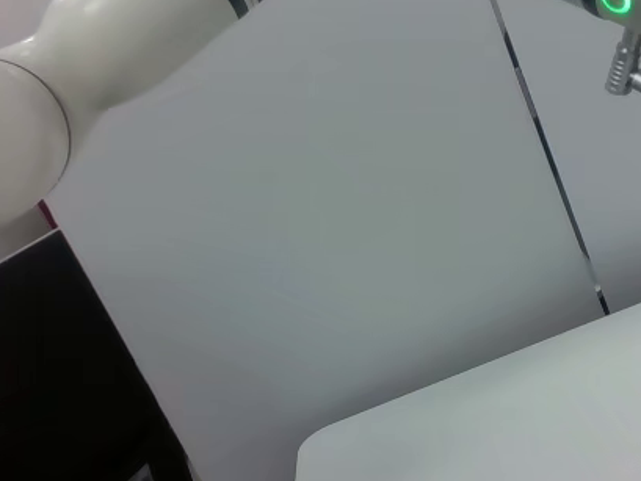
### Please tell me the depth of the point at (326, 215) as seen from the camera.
79.5 centimeters.

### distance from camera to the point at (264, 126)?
77.1 centimeters.

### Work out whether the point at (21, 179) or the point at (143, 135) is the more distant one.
The point at (143, 135).

